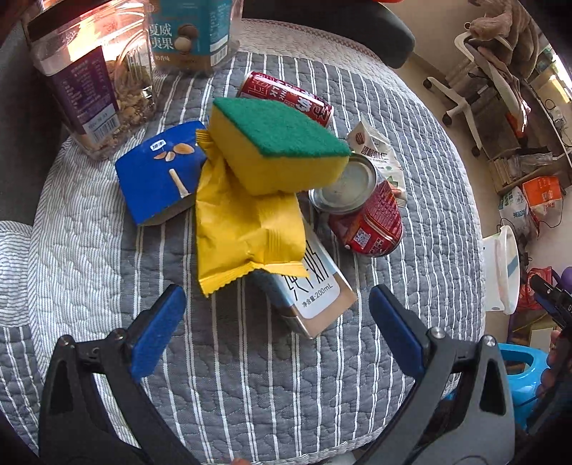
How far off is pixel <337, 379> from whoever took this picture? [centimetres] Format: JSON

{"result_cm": 16}

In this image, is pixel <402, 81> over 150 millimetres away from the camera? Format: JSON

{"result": true}

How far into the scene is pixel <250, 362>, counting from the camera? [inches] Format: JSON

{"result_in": 6}

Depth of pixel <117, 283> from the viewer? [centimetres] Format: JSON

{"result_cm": 14}

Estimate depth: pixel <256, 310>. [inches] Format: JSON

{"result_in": 6}

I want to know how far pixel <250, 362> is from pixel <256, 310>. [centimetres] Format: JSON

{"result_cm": 4}

